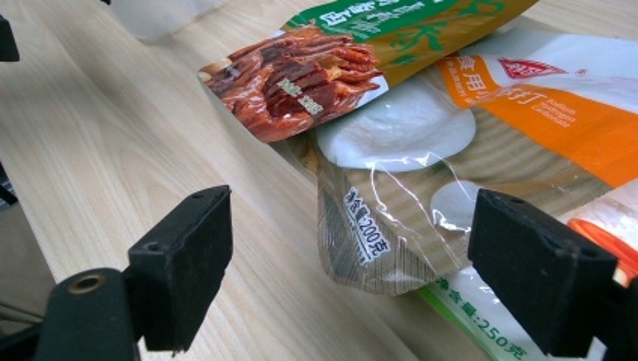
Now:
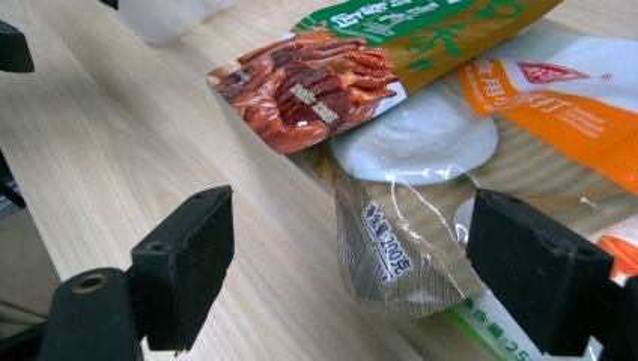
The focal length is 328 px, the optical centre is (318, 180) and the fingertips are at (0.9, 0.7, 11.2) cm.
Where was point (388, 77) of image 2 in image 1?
[373, 71]
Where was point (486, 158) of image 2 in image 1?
[464, 147]
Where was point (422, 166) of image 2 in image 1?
[401, 154]
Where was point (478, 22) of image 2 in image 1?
[461, 19]
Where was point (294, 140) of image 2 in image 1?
[279, 131]
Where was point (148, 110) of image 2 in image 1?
[139, 105]
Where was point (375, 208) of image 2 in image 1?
[355, 194]
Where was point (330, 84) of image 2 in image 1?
[316, 78]
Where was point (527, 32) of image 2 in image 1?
[508, 30]
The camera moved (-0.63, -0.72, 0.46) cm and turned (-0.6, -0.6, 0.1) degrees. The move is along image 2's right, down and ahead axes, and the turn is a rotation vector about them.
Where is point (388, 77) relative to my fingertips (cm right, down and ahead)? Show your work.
In image 1: (373, 71)
Lens distortion: small, but the parallax is too slight for a reliable depth
Estimated depth ~ 18.9 cm
Right of the camera = (x - centre x) * depth / focal length = (388 - 318) * 18.9 / 328 = 4.0 cm
Down from the camera = (y - centre y) * depth / focal length = (77 - 180) * 18.9 / 328 = -5.9 cm
From the fingertips = (right, down, depth) - fingertips = (4.0, -5.9, 18.9) - (0.9, 0.7, 11.2) = (3.1, -6.6, 7.7) cm
If I closed now, would that point be between the fingertips? no
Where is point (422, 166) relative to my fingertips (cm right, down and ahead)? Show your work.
In image 1: (401, 154)
Lens distortion: small
Corrected for the turn = (401, 154) rotated by (0.6, 0.6, -0.1) degrees = (405, 150)
Shift in x = 405 - 422 = -17 px
Pixels from centre = 405 - 318 = 87 px
Depth = (focal length * move right - pixels from centre * move ahead) / shift = (328 * (-0.63) - 87 * 0.46) / (-17) = (-206.64 - 40.02) / (-17) = -246.66 / (-17) = 14.5 cm
Right of the camera = (x - centre x) * depth / focal length = (422 - 318) * 14.5 / 328 = 4.6 cm
Down from the camera = (y - centre y) * depth / focal length = (166 - 180) * 14.5 / 328 = -0.6 cm
From the fingertips = (right, down, depth) - fingertips = (4.6, -0.6, 14.5) - (0.9, 0.7, 11.2) = (3.7, -1.3, 3.3) cm
If I closed now, would that point be between the fingertips? no
